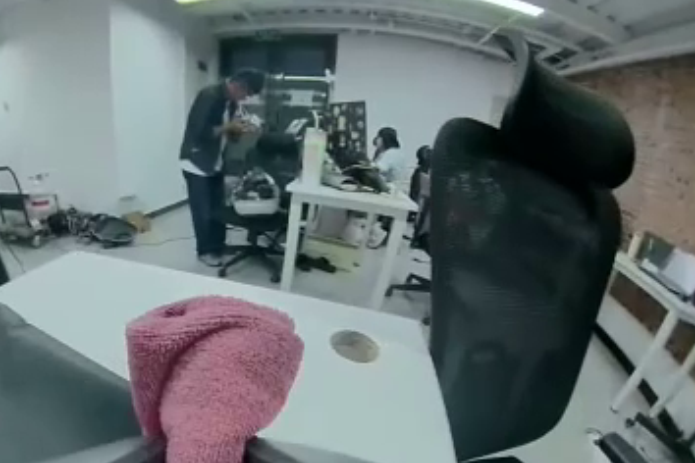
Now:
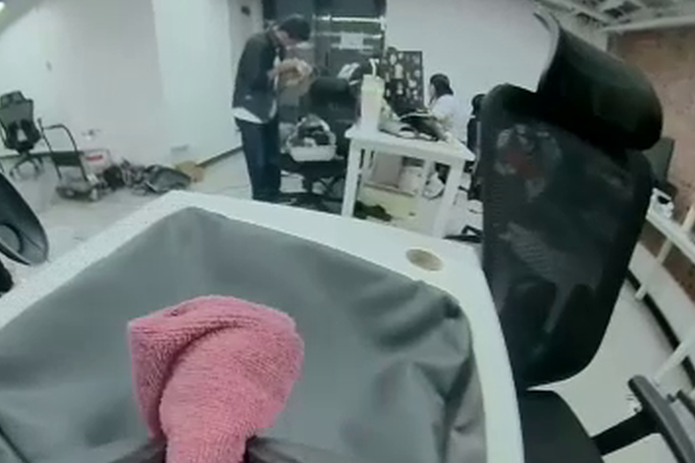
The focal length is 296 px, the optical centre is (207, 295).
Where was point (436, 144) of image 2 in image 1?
[379, 196]
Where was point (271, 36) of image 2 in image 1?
[223, 88]
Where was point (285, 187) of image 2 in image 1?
[230, 240]
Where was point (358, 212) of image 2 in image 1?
[301, 264]
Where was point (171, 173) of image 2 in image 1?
[118, 223]
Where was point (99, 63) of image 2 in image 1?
[53, 107]
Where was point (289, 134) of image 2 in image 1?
[234, 187]
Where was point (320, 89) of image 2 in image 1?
[267, 143]
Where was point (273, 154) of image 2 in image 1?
[218, 206]
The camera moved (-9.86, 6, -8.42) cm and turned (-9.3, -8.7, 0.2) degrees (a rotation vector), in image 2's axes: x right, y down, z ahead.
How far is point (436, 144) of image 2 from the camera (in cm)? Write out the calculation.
In image 1: (379, 196)
Lens distortion: too large to triangulate
Depth ~ 112.0 cm
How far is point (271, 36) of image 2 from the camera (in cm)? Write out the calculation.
In image 1: (223, 88)
Lens distortion: too large to triangulate
Depth ~ 151.6 cm
